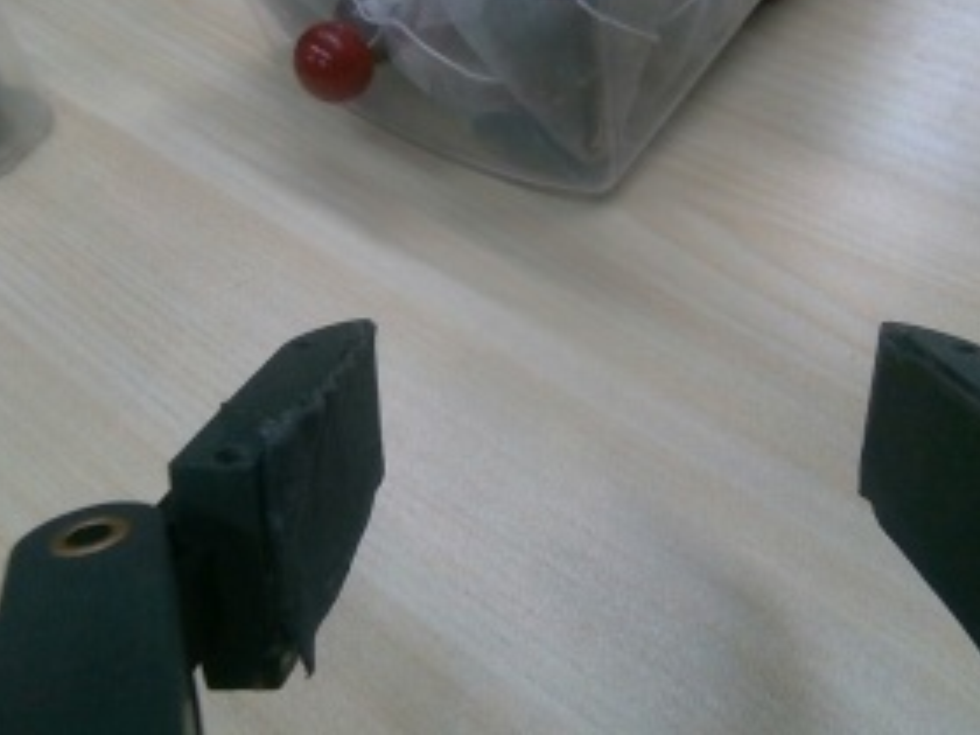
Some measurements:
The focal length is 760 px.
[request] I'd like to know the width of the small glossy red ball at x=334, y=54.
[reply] ~1.6 centimetres
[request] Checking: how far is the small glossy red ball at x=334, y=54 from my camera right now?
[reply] ~16.4 centimetres
